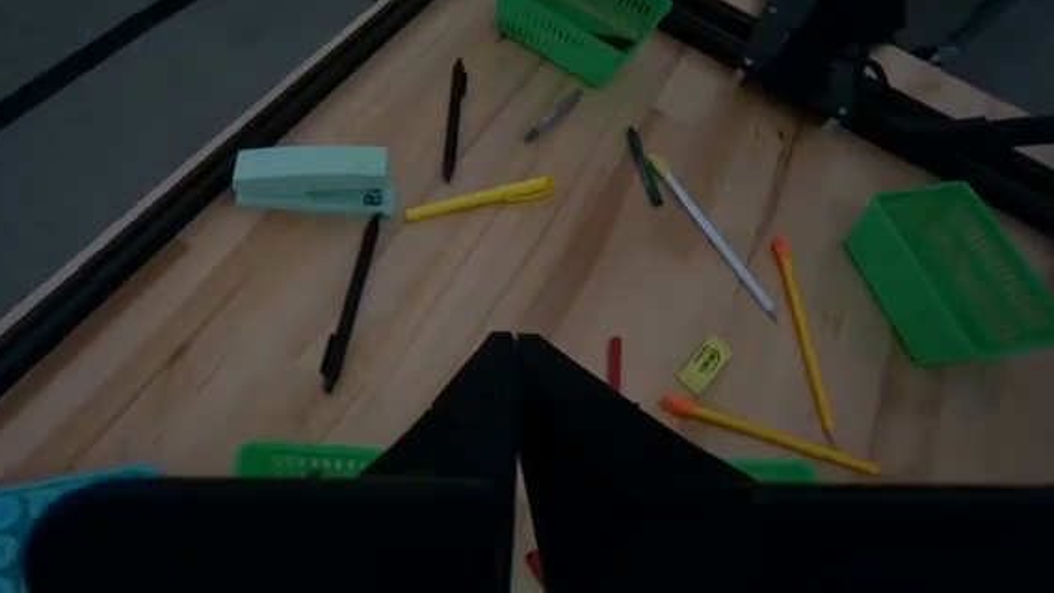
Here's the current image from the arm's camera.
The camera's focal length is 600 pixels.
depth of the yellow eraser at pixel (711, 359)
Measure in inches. 18.2 inches.
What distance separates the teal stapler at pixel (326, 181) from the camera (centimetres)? 43.9 centimetres.
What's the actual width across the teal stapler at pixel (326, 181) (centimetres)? 5.3 centimetres.
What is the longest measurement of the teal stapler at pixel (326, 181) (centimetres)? 11.3 centimetres.
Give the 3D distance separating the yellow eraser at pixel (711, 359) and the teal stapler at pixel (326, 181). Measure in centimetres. 32.1 centimetres.
